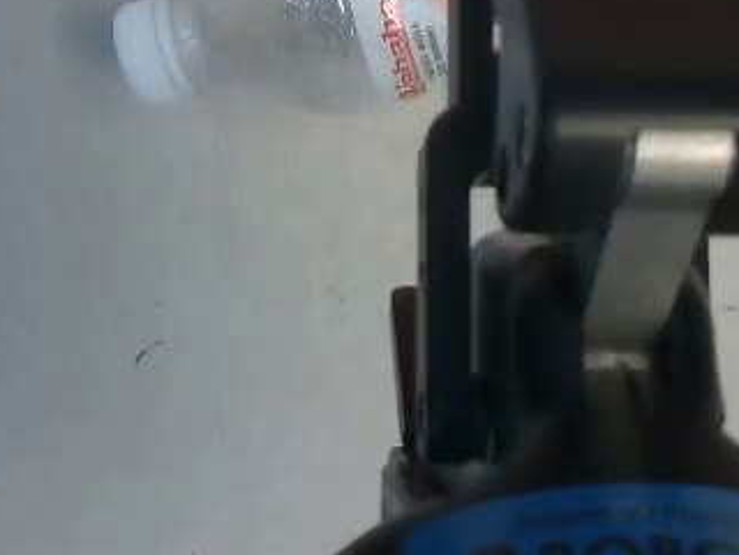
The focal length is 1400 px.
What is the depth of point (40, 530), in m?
0.616
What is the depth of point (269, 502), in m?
0.609
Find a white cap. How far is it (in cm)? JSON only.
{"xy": [146, 42], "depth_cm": 41.3}
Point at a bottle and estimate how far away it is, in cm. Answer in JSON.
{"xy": [319, 8], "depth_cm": 39.0}
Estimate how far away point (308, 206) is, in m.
0.506
